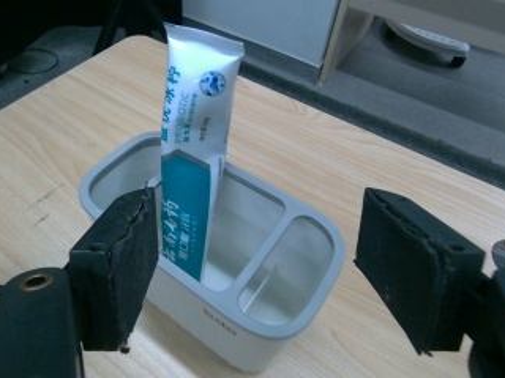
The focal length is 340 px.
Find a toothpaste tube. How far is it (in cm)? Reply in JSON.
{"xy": [204, 54], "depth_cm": 16.6}
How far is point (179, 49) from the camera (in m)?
0.17
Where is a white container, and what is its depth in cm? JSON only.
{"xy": [240, 311], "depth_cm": 16.0}
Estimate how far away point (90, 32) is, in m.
1.70
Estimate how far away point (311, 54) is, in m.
1.41
